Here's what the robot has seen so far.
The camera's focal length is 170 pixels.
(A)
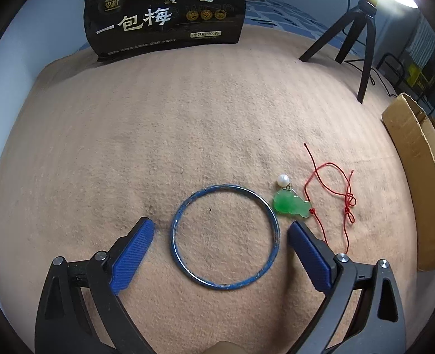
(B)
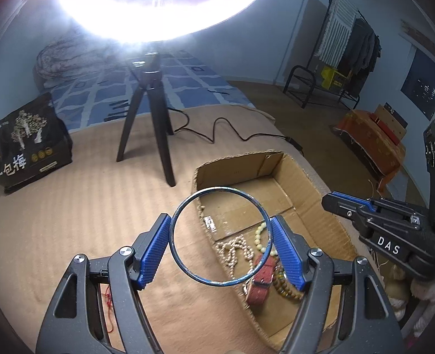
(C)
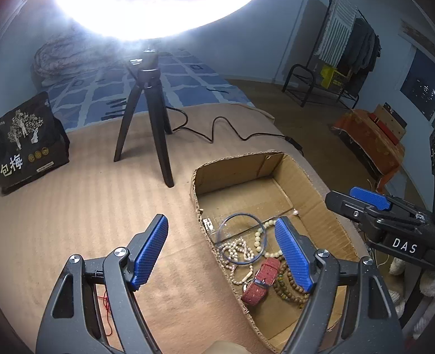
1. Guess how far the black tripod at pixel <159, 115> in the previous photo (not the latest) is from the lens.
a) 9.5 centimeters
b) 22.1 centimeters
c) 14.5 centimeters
b)
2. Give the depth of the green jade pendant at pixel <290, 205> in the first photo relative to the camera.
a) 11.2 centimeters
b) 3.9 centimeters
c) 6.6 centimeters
a)
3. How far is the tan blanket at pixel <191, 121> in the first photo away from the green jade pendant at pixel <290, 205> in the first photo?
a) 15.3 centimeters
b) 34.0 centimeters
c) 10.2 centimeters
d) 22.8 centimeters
c)
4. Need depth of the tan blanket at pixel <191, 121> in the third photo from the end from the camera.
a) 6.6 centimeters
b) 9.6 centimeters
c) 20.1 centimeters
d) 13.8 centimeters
d)
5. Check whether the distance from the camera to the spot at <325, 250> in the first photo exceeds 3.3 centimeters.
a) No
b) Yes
b)
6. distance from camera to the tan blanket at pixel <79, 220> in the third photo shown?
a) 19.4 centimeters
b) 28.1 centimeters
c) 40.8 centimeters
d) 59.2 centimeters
a)
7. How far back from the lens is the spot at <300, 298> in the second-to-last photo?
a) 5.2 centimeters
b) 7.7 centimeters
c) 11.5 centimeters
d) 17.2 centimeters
d)
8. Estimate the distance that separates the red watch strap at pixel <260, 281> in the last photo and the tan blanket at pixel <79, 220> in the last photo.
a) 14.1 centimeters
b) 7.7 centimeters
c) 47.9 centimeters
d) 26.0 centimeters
d)
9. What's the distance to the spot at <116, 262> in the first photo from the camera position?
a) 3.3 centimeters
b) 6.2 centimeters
b)
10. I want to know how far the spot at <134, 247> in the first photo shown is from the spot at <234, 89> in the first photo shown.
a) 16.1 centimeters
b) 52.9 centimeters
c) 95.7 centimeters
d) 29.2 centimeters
a)
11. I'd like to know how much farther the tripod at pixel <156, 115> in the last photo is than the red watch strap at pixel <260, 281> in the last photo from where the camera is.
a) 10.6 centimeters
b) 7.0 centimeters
b)
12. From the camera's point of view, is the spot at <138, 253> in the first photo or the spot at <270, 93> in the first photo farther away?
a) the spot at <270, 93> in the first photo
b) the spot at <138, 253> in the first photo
a)
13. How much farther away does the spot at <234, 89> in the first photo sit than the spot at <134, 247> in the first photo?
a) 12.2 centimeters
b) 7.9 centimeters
b)
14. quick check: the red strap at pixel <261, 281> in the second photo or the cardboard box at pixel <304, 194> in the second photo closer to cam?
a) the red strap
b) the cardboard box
a)
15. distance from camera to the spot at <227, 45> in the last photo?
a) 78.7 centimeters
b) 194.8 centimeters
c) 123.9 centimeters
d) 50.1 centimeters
c)
